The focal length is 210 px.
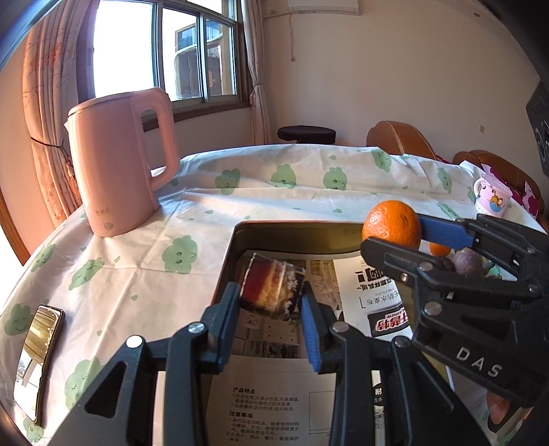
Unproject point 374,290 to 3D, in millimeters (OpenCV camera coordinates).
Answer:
(99, 52, 173)

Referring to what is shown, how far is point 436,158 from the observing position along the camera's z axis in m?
0.949

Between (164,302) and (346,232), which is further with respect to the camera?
(346,232)

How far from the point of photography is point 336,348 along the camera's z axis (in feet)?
0.230

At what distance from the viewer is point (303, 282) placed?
0.107m

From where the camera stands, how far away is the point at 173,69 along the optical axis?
1.049 metres

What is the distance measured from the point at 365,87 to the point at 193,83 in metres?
1.784

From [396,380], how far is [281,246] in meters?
0.174

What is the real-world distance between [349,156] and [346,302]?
29.8 cm

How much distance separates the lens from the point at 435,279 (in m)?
0.064

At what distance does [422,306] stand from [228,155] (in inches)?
14.82

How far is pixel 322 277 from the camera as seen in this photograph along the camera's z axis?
195mm

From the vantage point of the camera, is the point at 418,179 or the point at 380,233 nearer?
the point at 380,233

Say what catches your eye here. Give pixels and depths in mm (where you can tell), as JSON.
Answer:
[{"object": "dark rectangular tray", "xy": [236, 240], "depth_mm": 195}, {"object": "patterned mug", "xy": [492, 197]}, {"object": "pink kettle", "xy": [116, 161], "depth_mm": 230}, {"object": "phone", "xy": [38, 356]}]

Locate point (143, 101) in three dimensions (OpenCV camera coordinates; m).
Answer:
(-0.182, -0.195, 0.219)

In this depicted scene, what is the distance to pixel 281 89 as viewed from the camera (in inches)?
80.00

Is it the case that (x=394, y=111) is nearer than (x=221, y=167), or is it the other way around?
(x=221, y=167)

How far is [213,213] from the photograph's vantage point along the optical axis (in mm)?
300
